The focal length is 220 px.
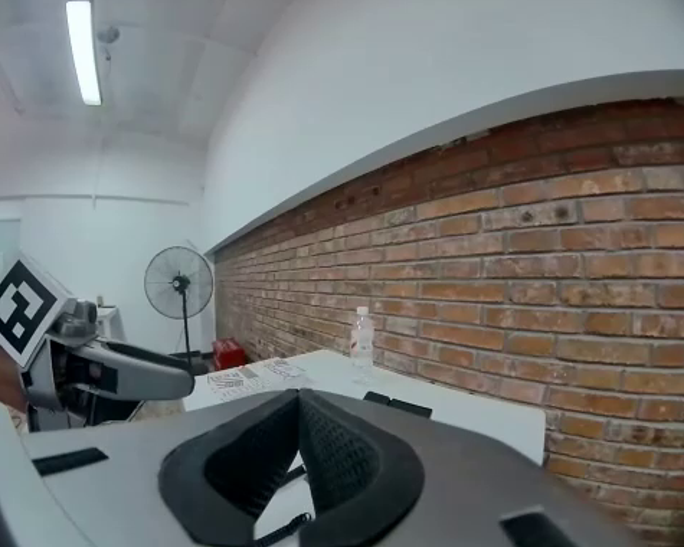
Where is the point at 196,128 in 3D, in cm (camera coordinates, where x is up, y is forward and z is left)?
(205.6, 226.8, 190.1)

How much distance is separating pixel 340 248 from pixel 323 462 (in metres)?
0.852

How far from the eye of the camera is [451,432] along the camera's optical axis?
0.068m

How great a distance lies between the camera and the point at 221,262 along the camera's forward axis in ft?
7.556

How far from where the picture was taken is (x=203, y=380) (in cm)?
53.1

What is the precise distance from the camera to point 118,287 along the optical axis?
5.878 feet

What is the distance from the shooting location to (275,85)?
3.500 ft

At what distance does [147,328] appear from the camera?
6.606 feet

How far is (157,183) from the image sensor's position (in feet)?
6.968

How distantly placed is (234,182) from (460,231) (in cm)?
162.7

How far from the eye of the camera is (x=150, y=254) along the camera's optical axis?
208.5cm

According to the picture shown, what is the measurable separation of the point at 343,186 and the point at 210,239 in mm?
1832

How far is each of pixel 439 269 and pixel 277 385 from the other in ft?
1.814

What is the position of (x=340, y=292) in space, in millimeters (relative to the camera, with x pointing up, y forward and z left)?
(-80, 897, 5)

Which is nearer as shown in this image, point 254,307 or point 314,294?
point 314,294

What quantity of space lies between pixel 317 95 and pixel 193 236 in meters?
2.551

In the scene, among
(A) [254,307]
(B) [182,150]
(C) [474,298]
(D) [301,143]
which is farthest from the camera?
(B) [182,150]

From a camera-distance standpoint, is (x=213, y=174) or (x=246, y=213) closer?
(x=246, y=213)

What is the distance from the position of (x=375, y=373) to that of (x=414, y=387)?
0.145 metres

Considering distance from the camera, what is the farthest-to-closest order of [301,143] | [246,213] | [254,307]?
[254,307] → [246,213] → [301,143]

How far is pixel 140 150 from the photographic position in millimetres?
1920

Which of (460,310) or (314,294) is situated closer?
(460,310)

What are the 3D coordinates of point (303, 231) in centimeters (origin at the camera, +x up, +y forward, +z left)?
(22.1, 109.8, 19.6)
